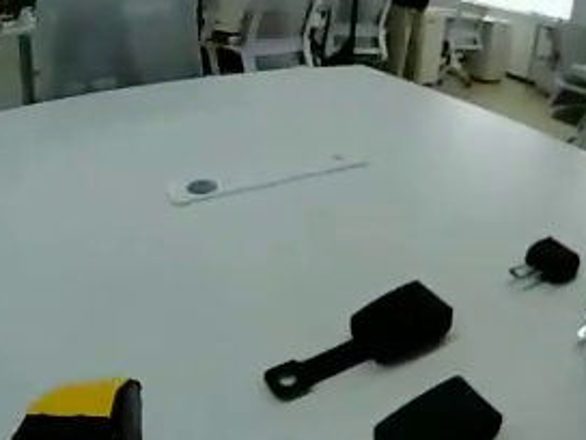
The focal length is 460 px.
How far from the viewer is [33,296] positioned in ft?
1.292

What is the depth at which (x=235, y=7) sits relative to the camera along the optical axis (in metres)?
2.262

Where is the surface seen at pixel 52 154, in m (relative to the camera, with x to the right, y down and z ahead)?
(-0.409, -0.096, 0.687)

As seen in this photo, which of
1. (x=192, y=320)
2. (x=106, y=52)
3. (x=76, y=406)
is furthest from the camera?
(x=106, y=52)

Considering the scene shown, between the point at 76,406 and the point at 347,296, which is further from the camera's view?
the point at 347,296

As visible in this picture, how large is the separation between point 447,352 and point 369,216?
22.0 cm

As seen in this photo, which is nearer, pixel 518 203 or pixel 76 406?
pixel 76 406

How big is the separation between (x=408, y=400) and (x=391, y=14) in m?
3.717

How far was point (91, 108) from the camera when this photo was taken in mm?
888

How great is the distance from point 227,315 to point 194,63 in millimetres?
935

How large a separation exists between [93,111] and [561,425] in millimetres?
941

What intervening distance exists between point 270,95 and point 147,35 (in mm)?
410

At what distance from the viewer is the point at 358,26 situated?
305.7cm

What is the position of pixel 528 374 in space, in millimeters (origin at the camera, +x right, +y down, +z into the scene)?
(178, 127, 311)

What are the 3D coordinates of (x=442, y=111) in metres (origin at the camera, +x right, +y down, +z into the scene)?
(0.313, -0.230, 0.907)

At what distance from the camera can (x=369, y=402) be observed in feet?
1.001

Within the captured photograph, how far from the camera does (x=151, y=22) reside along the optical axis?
3.537ft

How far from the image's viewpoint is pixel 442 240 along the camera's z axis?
0.484 metres

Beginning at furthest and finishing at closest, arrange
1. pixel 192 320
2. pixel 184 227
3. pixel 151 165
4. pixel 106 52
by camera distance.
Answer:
pixel 106 52 → pixel 151 165 → pixel 184 227 → pixel 192 320

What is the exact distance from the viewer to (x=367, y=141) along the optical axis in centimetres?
73.9

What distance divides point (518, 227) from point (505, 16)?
4.559 metres

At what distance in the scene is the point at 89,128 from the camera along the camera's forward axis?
78.7 cm

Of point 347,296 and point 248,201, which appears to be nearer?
point 347,296
